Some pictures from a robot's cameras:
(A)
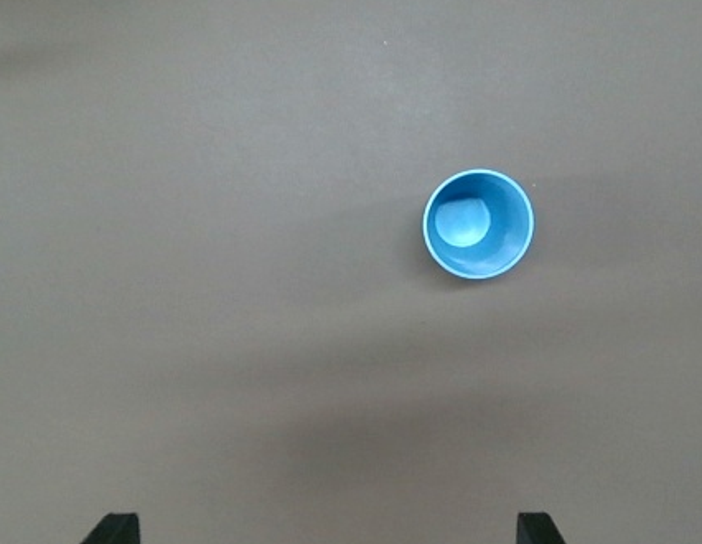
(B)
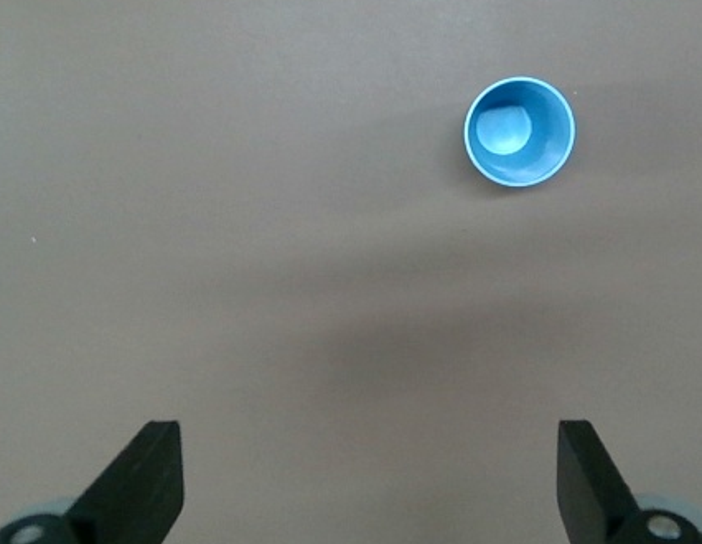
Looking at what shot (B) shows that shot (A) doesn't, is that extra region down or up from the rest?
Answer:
Down.
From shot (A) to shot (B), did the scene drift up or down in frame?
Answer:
Up.
